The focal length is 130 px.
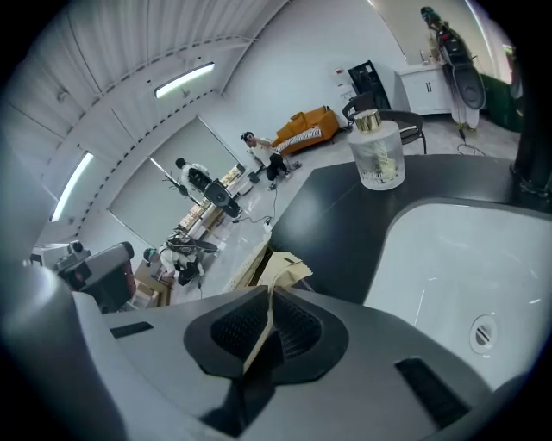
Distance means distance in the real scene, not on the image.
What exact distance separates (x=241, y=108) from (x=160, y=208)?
3485 millimetres

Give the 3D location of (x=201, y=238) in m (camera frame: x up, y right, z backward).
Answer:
(-0.428, -1.821, -3.052)

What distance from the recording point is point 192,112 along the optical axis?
2.53m

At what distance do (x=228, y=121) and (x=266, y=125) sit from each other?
1119 millimetres

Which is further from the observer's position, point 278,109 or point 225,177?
point 225,177

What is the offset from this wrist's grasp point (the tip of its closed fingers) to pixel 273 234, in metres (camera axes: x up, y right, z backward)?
(0.030, 0.008, -0.118)

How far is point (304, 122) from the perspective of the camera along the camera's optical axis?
2385mm

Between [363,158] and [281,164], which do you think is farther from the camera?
[281,164]

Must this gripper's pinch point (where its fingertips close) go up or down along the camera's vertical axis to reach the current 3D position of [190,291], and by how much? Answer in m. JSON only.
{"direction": "down", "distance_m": 1.190}

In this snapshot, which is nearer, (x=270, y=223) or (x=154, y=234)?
(x=270, y=223)

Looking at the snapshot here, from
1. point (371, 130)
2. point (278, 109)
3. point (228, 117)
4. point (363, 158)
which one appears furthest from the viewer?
point (228, 117)

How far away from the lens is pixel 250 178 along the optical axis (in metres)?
3.27

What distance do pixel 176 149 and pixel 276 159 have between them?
8.884ft

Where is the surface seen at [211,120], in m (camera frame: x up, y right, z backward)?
(2.809, -1.703, -2.878)

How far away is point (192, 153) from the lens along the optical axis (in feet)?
9.54

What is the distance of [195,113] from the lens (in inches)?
101.48

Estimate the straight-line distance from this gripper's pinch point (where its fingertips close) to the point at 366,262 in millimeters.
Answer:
100

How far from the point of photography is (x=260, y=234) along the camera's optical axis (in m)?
1.70

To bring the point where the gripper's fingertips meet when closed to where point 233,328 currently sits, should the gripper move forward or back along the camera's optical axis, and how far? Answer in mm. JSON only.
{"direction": "back", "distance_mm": 28}

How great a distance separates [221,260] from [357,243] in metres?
2.08

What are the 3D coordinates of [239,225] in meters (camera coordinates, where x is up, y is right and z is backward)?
(-0.071, -0.613, -2.311)

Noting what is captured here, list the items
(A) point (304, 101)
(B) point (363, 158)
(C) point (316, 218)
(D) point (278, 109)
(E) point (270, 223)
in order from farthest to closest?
(D) point (278, 109)
(A) point (304, 101)
(E) point (270, 223)
(C) point (316, 218)
(B) point (363, 158)

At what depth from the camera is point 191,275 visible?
1810 millimetres

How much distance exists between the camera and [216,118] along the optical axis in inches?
114.90

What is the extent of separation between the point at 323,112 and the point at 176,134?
3.53m

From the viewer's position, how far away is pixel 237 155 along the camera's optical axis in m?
3.50

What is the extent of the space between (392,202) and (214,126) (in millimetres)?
4255
